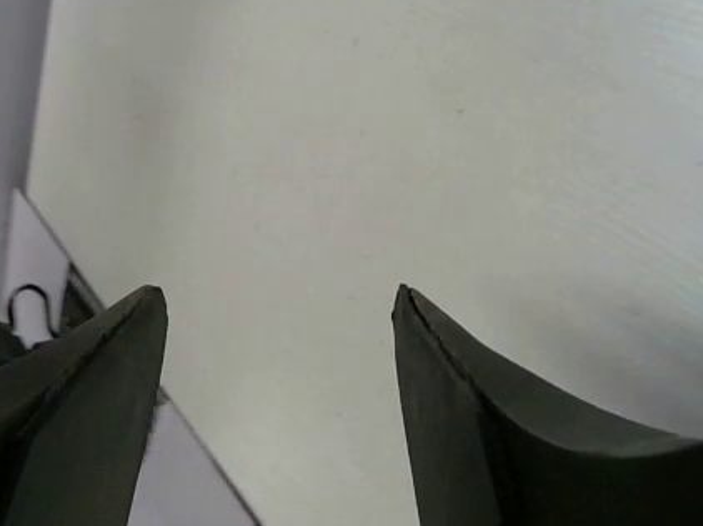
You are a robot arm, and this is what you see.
The 3D distance between the counter at column 440, row 70 and point column 587, row 353 comes to 16.0 centimeters.
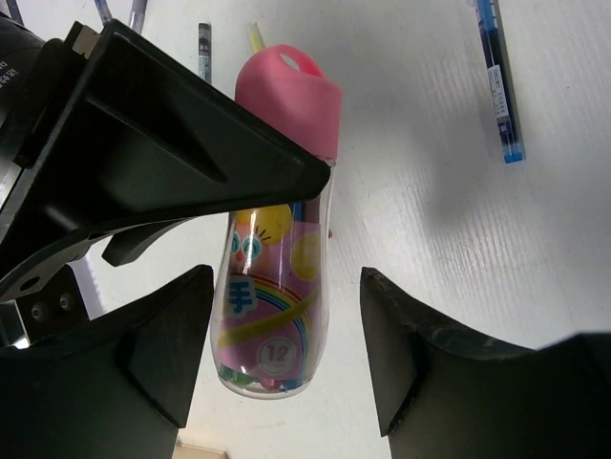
The 3D distance between the cylinder at column 272, row 287 and point column 60, row 245 comes to 7.0 centimeters.
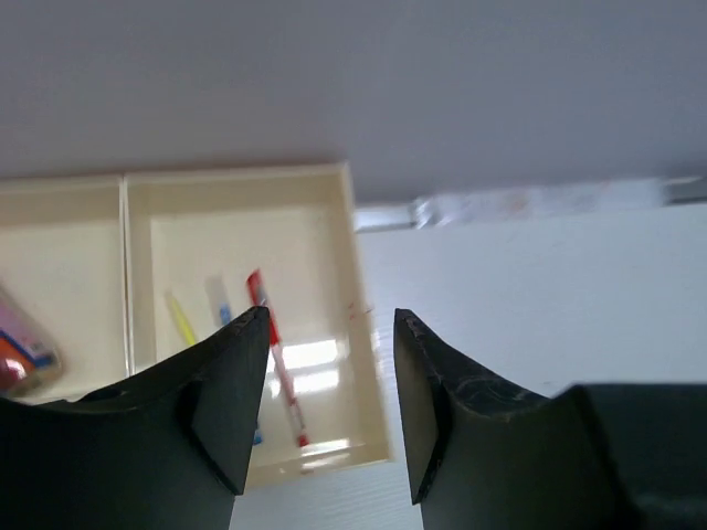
The 3D distance between the pale blue stick at column 217, row 298 and the tray at column 238, row 173 comes to 10.7 centimeters.
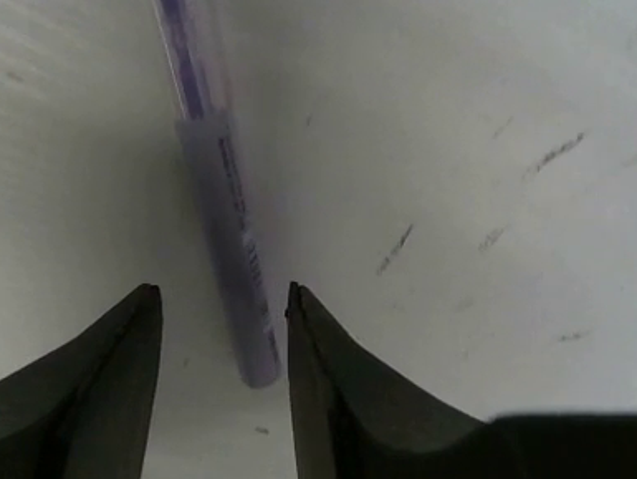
The 3D distance between point column 449, row 82 and point column 462, row 63 comes to 0.5 centimeters.
